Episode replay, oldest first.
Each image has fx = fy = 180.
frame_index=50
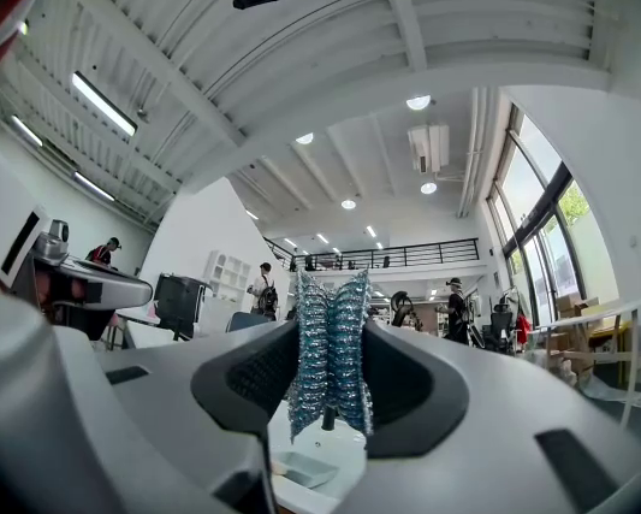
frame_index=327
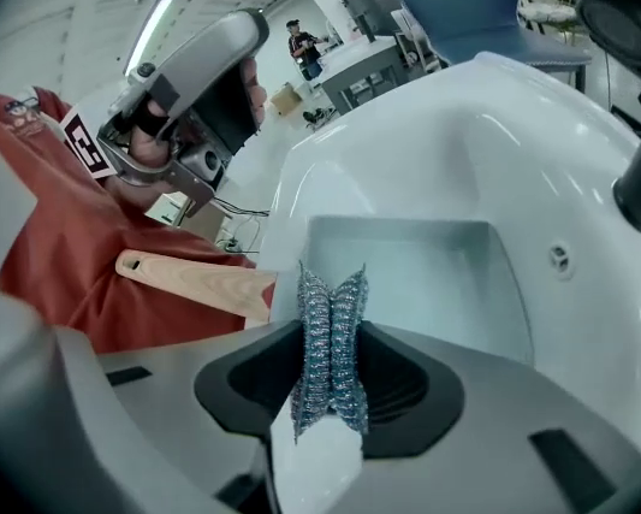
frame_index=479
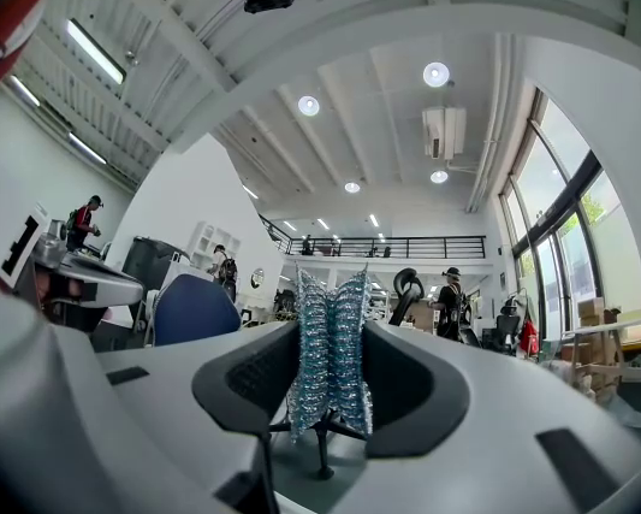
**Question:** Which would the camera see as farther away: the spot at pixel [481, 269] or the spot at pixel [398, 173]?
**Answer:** spot at pixel [398, 173]

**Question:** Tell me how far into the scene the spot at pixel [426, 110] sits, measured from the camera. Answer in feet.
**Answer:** 9.7

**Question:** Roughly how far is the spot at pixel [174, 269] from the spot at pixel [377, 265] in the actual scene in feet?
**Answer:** 17.9

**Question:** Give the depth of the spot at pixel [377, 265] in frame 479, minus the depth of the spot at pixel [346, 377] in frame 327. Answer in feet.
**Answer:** 19.1

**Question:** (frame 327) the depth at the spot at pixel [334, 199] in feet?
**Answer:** 0.7

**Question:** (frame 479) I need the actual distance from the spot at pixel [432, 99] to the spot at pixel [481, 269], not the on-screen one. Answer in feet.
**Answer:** 16.3

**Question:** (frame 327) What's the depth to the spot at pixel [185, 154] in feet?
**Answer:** 0.5

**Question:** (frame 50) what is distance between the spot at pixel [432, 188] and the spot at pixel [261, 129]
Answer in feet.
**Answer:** 17.3

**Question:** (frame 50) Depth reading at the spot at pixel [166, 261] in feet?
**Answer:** 8.2

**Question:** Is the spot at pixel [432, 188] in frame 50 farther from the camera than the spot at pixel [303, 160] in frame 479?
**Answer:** No

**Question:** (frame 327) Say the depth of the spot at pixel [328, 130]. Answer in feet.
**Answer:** 0.9

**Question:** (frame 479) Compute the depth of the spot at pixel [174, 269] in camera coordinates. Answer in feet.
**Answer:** 5.0

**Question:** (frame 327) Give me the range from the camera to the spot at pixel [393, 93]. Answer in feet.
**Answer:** 0.7

